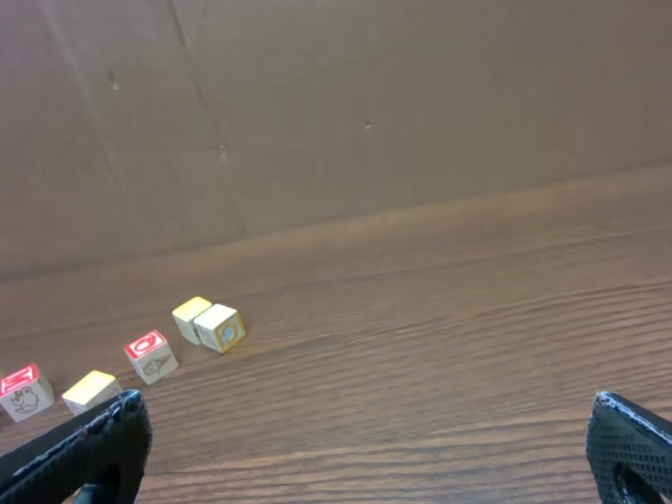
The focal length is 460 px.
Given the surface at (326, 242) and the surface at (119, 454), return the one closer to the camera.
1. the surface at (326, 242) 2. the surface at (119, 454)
2. the surface at (119, 454)
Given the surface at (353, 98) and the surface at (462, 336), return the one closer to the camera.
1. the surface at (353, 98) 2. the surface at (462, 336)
2. the surface at (462, 336)
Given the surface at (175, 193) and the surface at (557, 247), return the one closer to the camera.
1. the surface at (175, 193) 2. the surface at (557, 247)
2. the surface at (557, 247)
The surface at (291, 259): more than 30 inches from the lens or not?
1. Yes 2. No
2. No
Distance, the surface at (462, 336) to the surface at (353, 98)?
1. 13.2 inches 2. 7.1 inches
1. 13.2 inches
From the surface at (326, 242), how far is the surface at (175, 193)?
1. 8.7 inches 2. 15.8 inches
1. 8.7 inches
